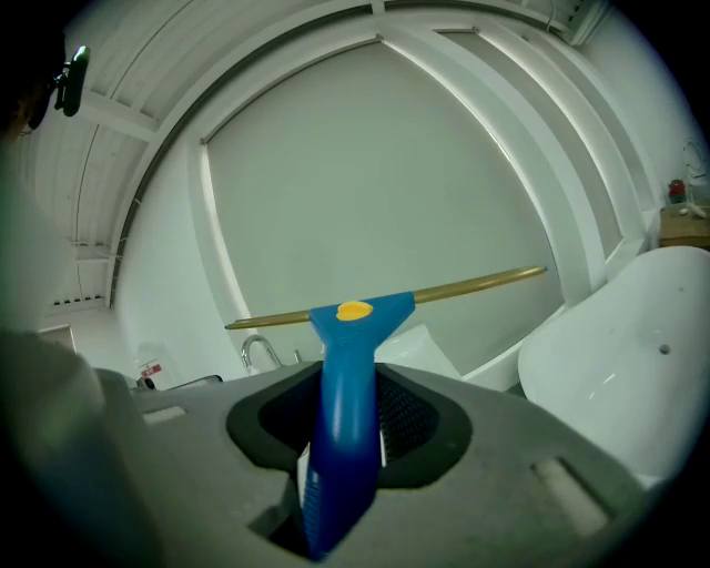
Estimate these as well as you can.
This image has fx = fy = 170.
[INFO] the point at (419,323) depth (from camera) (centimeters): 63
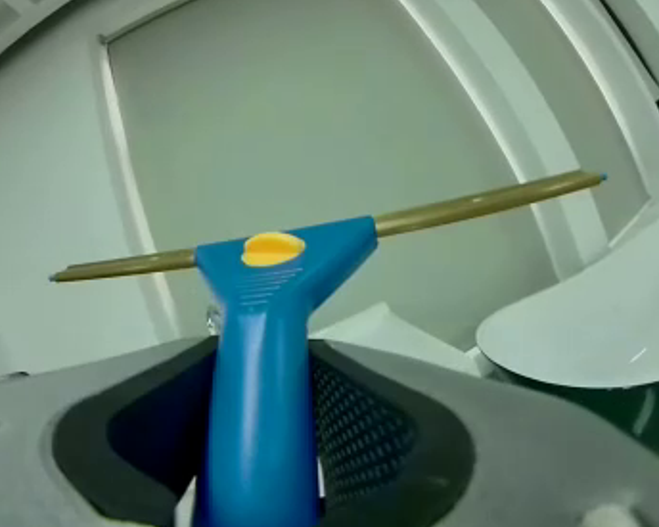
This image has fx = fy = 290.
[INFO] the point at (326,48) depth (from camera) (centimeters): 104
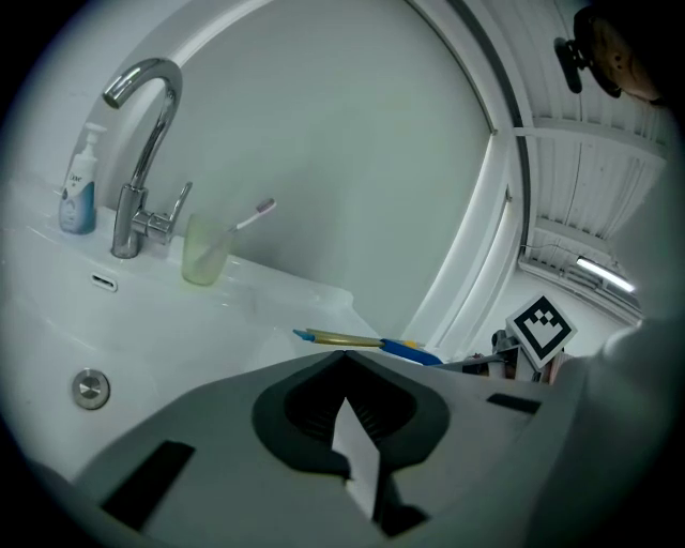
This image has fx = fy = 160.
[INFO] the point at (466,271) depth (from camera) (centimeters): 86
